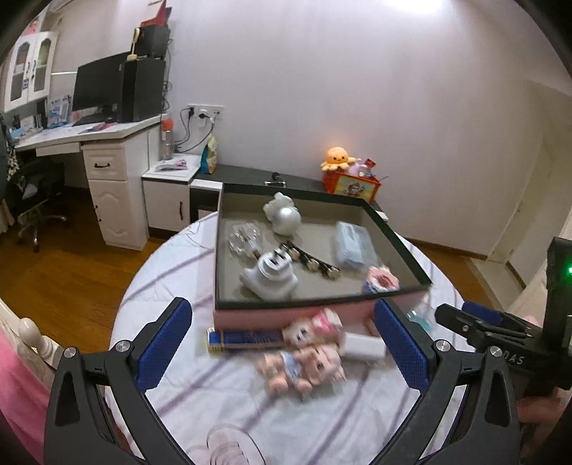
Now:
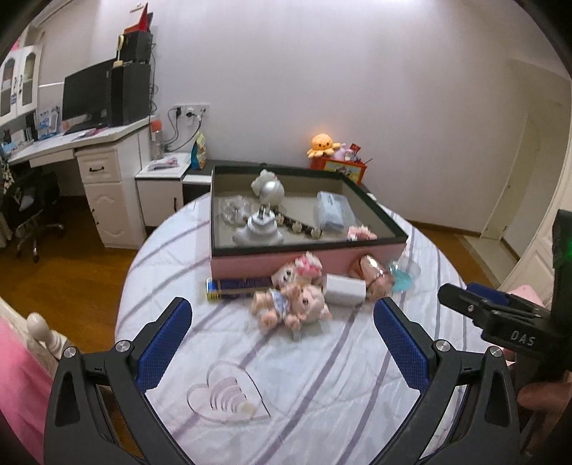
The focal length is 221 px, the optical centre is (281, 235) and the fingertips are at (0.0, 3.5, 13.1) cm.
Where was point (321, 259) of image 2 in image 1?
[341, 315]
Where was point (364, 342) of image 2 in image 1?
[375, 402]
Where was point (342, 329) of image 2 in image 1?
[354, 388]
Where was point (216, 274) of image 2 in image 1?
[220, 324]
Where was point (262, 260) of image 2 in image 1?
[273, 315]
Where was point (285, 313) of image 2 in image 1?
[296, 377]
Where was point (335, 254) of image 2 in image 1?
[356, 305]
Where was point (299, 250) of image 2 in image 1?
[316, 305]
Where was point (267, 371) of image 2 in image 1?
[272, 435]
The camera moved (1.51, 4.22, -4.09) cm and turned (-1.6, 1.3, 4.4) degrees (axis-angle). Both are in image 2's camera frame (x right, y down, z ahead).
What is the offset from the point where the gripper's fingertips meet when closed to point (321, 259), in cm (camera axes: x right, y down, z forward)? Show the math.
Same point in image 1: (341, 315)
Lens distortion: too large to triangulate
Estimated depth: about 26.7 cm
Right of the camera: about 5.0 cm
Down from the camera: about 3.0 cm
Offset = (right, down, depth) - fingertips = (5.0, 3.0, 26.7) - (0.0, 3.5, 13.1) = (5.0, -0.5, 13.6) cm
Between the fingers? no
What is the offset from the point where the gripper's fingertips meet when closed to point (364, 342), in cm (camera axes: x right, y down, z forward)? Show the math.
Same point in image 1: (375, 402)
Lens distortion: too large to triangulate
Estimated depth: about 21.3 cm
Right of the camera: about 9.3 cm
Down from the camera: about 11.9 cm
Offset = (right, down, depth) - fingertips = (9.3, 11.9, 21.3) - (0.0, 3.5, 13.1) = (9.3, 8.4, 8.2) cm
Between the fingers? no
